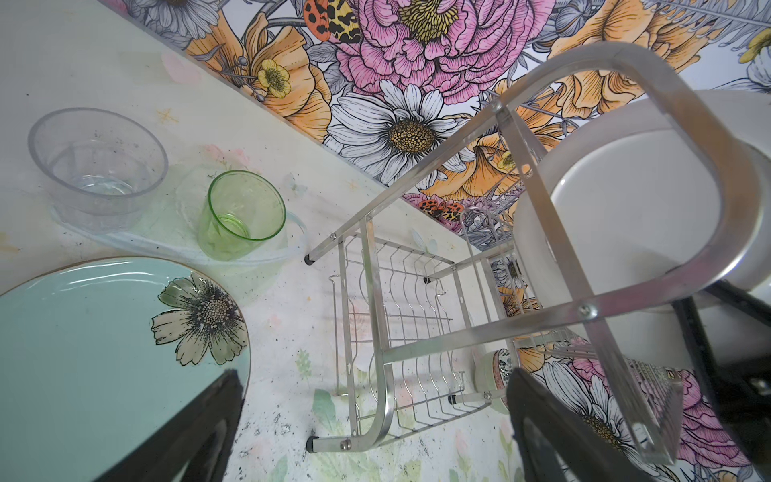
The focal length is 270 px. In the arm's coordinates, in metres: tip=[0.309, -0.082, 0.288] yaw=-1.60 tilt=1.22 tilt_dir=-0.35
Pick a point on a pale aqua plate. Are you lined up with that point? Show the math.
Pale aqua plate: pixel (83, 333)
Spot straight below the gripper: (181, 426)
Offset right in the picture ≈ -0.100 m
Offset up in the picture ≈ 0.061 m
Picture right, in the arm's axes = (cos(yaw), sin(yaw)) = (cos(-1.60), sin(-1.60)) = (-0.029, -1.000)
Picture up, in the arm's axes = (-sin(yaw), cos(yaw)) = (1.000, -0.029)
Move = offset right · picture right + offset up · picture up = -0.100 · (-0.029, -1.000) + 0.061 · (1.000, -0.029) = (0.064, 0.098) m
Goal = tip + move = (0.309, -0.082) + (0.064, 0.098) = (0.373, 0.016) m
Distance to move = √(0.064² + 0.098²) = 0.117 m
Lined up (within 0.02 m)? 0.117 ≥ 0.02, so no
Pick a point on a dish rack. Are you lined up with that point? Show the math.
Dish rack: pixel (376, 333)
Spot straight below the gripper: (181, 426)
Offset right in the picture ≈ 0.113 m
Offset up in the picture ≈ 0.069 m
Picture right, in the arm's axes = (cos(yaw), sin(yaw)) = (cos(-1.60), sin(-1.60)) = (-0.029, -1.000)
Picture up, in the arm's axes = (-sin(yaw), cos(yaw)) = (1.000, -0.029)
Move = offset right · picture right + offset up · picture up = 0.113 · (-0.029, -1.000) + 0.069 · (1.000, -0.029) = (0.066, -0.115) m
Goal = tip + move = (0.309, -0.082) + (0.066, -0.115) = (0.375, -0.197) m
Distance to move = √(0.066² + (-0.115)²) = 0.133 m
Lined up (within 0.02 m)? 0.133 ≥ 0.02, so no
